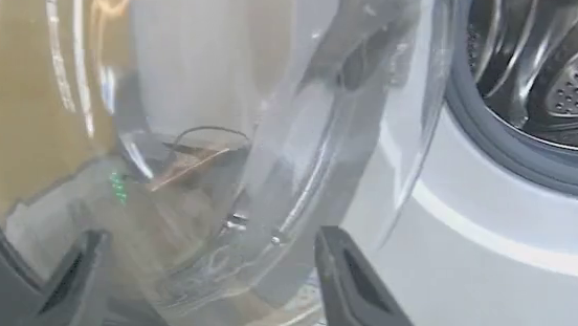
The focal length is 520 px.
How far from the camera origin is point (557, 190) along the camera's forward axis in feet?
1.77

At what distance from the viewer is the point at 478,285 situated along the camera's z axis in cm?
58.8

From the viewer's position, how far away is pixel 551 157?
0.53 meters

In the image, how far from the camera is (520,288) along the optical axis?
572 millimetres

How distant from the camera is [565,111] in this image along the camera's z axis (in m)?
0.85

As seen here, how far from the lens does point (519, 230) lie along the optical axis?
1.847 feet

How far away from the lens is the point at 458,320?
615 mm
